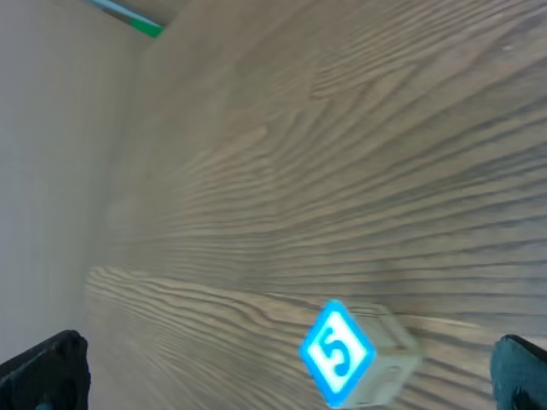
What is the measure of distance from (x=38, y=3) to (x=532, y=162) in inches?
30.97

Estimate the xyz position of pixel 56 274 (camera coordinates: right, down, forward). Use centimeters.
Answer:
(-33.6, 10.9, 64.8)

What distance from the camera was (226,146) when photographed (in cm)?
34.9

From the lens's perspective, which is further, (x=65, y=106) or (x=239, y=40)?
(x=65, y=106)

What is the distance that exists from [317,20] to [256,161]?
0.11 m

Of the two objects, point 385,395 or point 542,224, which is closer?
point 542,224

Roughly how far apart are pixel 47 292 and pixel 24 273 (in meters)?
0.04

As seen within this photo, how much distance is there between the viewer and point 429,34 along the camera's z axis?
19.1cm

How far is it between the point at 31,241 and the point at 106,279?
17.0 cm

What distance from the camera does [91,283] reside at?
0.62 metres

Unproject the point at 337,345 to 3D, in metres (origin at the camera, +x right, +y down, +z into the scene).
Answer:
(0.024, 0.053, 0.151)

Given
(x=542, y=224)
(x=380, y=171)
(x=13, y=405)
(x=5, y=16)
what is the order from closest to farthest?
(x=13, y=405)
(x=542, y=224)
(x=380, y=171)
(x=5, y=16)

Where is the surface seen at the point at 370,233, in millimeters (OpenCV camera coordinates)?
(47, 14, 191)

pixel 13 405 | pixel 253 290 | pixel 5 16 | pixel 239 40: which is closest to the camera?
pixel 13 405

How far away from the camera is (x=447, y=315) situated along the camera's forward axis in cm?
14.9

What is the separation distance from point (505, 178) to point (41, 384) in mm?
151

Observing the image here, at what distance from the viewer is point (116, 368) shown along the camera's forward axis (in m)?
0.44

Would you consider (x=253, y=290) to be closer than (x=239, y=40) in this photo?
Yes

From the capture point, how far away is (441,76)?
179 mm

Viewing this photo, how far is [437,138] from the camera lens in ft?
0.56

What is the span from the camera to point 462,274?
14.8cm

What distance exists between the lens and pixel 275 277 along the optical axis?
246 mm

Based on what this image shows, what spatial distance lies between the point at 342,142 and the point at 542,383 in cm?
16.7
